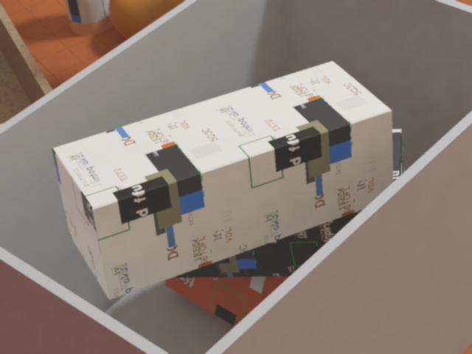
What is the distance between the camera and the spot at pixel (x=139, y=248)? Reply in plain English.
The spot at pixel (x=139, y=248) lies at roughly 75.3 centimetres from the camera.

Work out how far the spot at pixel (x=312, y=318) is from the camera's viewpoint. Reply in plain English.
In camera coordinates, the spot at pixel (x=312, y=318) has a depth of 71.6 centimetres.

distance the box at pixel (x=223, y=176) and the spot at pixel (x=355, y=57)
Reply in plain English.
A straight line from the box at pixel (x=223, y=176) to the spot at pixel (x=355, y=57) would be 27.4 centimetres long.

